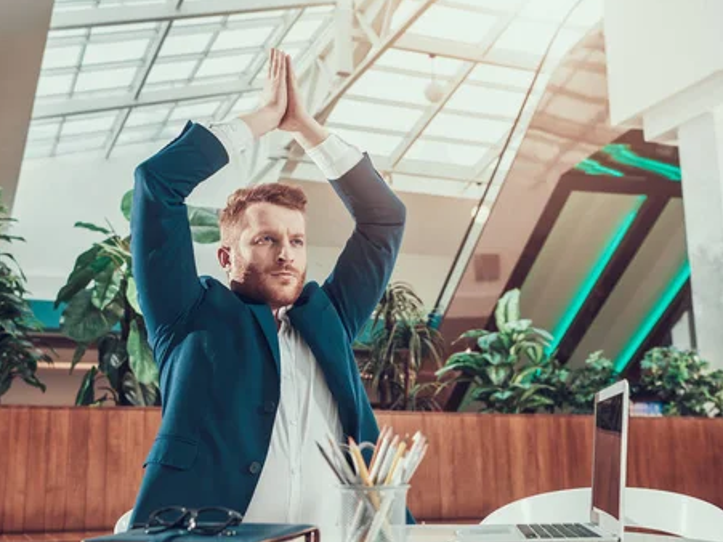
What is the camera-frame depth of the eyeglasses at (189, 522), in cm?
100.7
